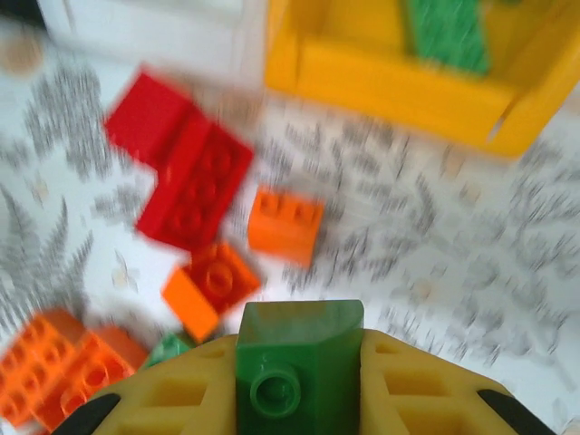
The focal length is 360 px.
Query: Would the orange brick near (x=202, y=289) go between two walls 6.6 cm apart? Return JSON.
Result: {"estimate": true}
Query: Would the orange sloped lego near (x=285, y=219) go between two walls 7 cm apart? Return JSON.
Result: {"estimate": true}
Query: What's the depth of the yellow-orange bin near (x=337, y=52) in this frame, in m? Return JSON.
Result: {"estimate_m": 0.149}
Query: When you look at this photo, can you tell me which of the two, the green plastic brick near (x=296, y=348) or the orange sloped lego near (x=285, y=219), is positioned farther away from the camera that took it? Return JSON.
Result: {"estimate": "orange sloped lego"}
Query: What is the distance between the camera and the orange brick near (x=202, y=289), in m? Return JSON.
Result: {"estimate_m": 0.163}
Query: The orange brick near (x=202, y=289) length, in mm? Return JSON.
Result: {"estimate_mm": 40}
